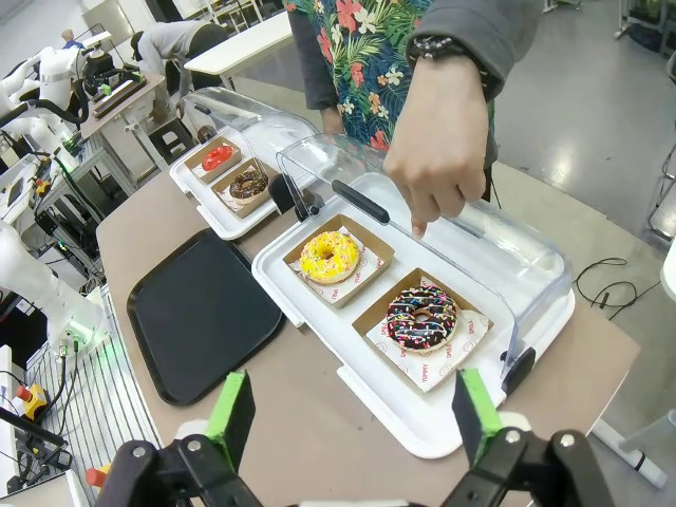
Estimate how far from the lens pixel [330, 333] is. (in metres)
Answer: ~0.533 metres
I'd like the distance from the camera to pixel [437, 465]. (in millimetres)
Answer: ~390 millimetres
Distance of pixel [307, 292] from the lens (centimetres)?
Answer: ~58.5 centimetres
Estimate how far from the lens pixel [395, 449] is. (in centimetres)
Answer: ~42.3 centimetres
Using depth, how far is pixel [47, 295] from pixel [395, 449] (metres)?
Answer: ~0.785 metres
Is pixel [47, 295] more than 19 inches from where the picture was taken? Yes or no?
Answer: Yes
